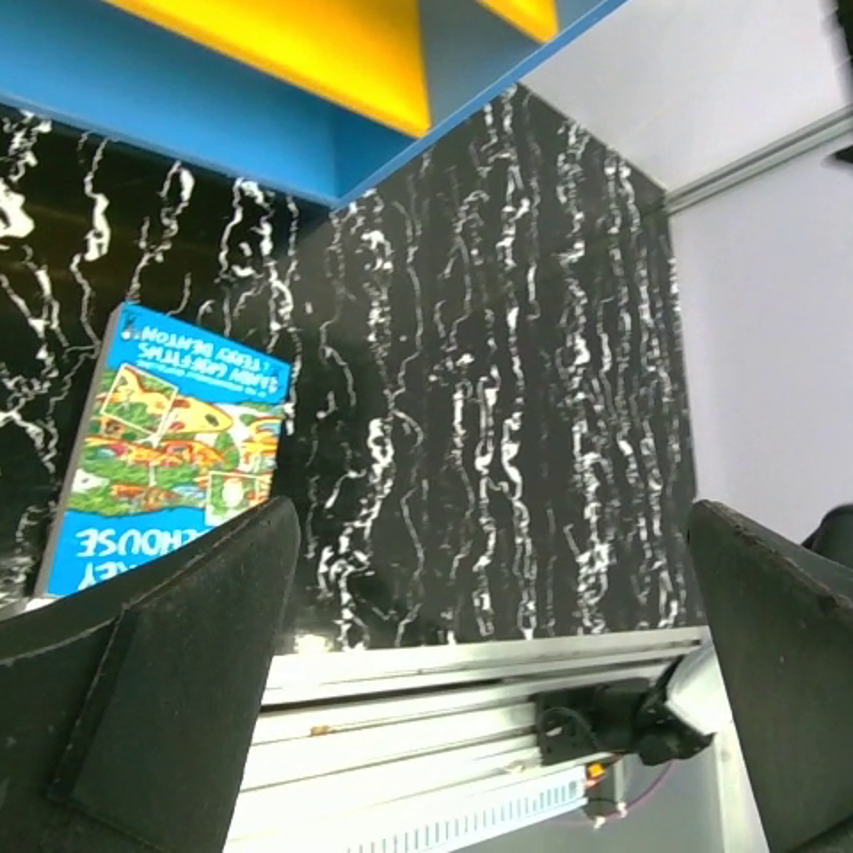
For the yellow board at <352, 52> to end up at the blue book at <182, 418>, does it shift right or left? left
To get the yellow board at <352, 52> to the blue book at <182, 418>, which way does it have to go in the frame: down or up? down
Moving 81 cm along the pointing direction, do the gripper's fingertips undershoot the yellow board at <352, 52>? no
